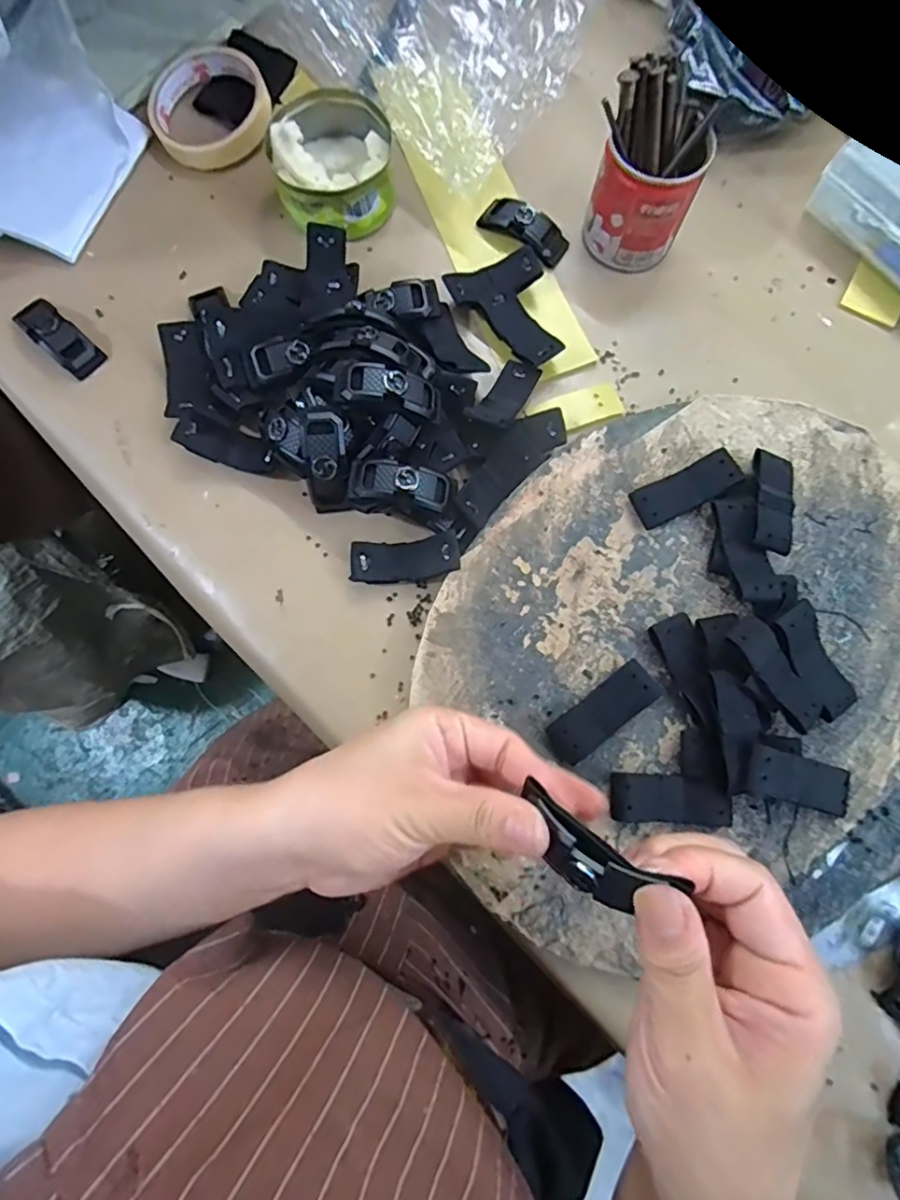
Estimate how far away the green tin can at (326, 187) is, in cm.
39.4
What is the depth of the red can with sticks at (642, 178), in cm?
36.9
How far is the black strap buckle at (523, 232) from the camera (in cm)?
40.3
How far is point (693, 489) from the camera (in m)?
0.34
